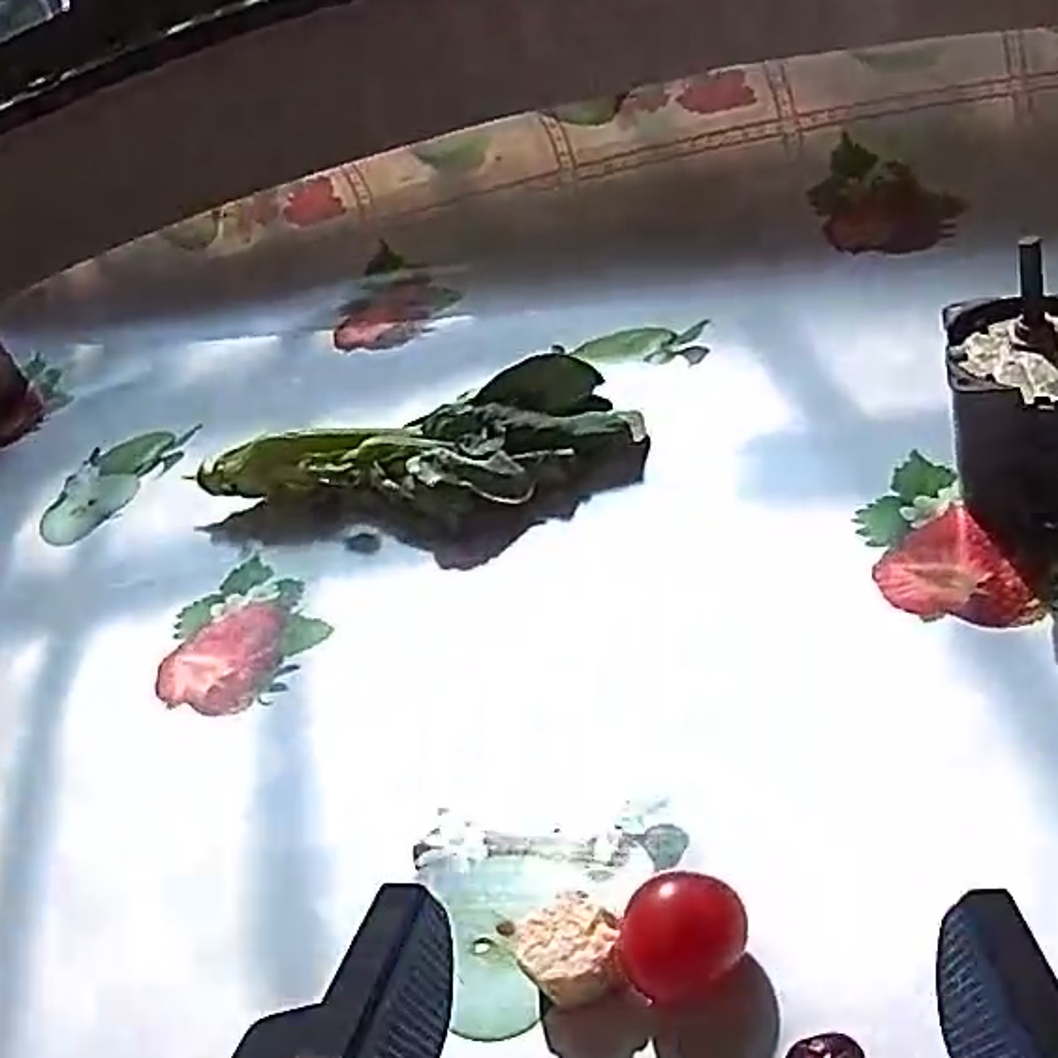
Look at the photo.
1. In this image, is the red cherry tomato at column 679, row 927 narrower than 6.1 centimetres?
Yes
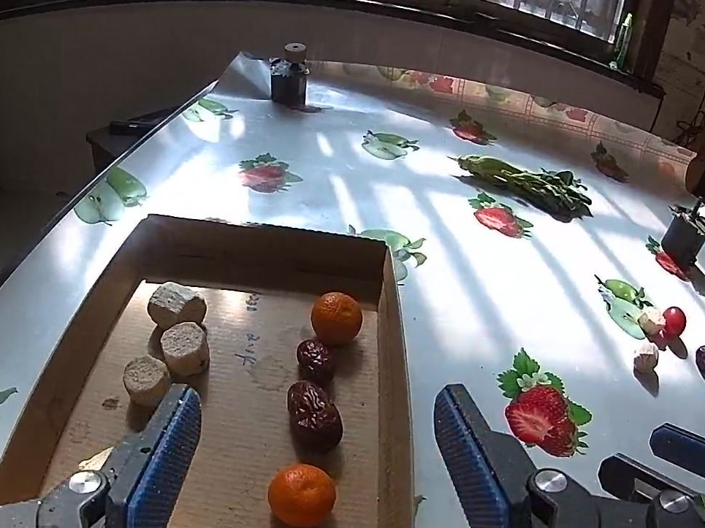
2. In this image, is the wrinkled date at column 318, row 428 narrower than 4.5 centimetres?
Yes
